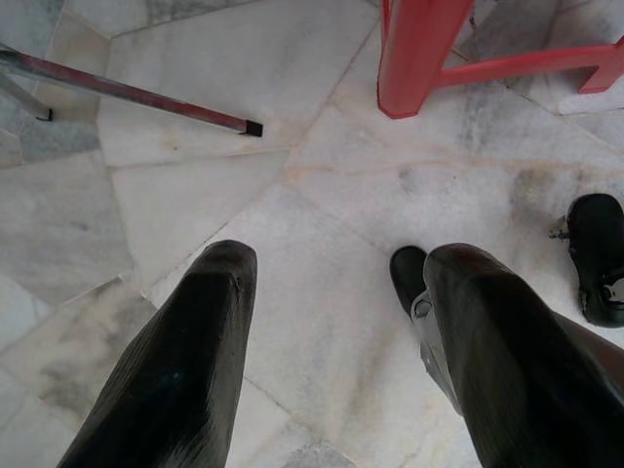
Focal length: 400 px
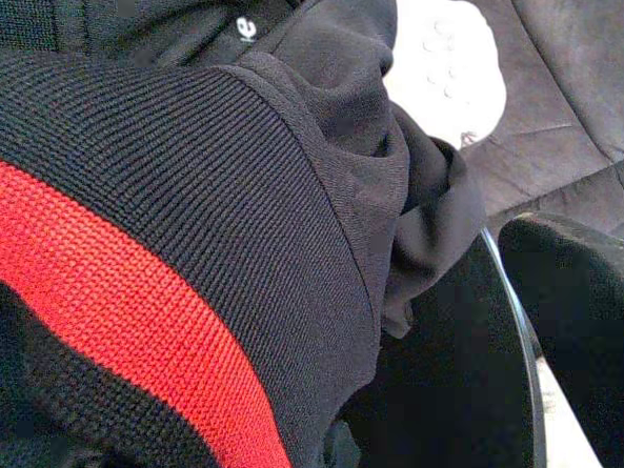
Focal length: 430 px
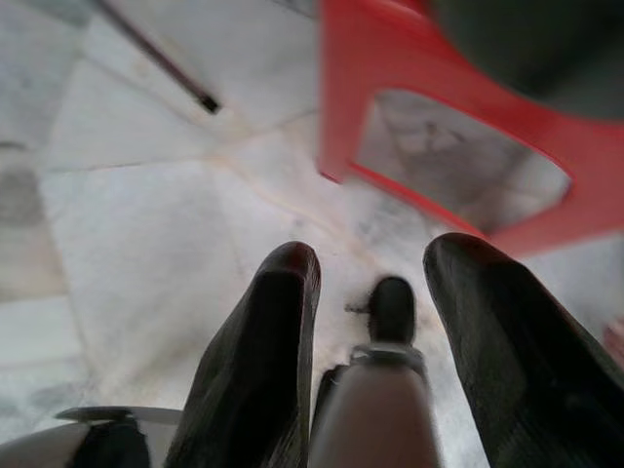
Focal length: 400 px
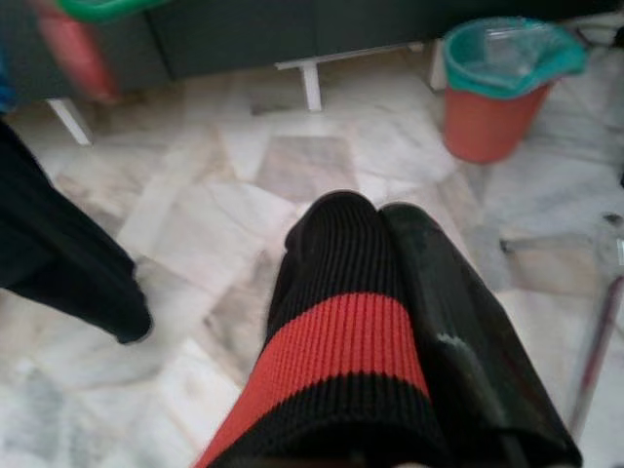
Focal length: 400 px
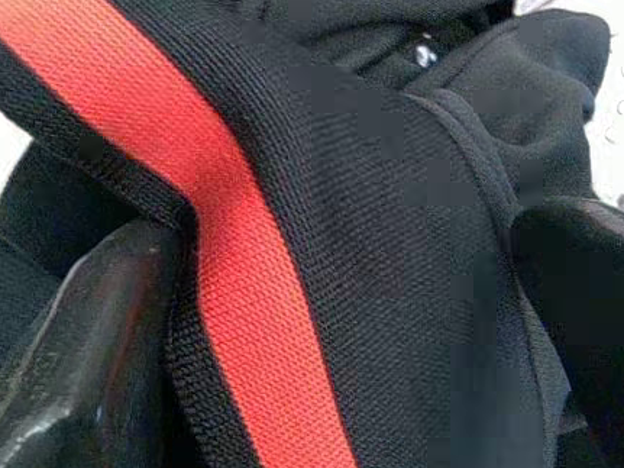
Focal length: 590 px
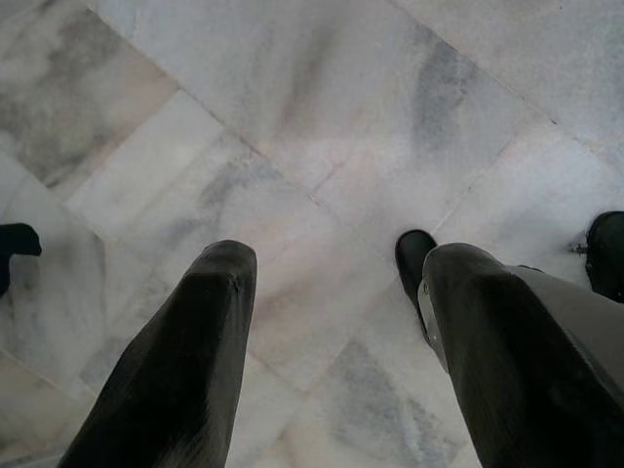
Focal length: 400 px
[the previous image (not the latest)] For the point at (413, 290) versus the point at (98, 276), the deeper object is the point at (413, 290).
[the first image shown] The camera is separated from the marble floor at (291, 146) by 66.0 cm.
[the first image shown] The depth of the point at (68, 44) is 72.0 cm.
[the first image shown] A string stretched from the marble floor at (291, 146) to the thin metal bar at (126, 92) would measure 26.3 cm.
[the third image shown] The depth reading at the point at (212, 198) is 68.6 cm.
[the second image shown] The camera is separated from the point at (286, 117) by 8.5 cm.
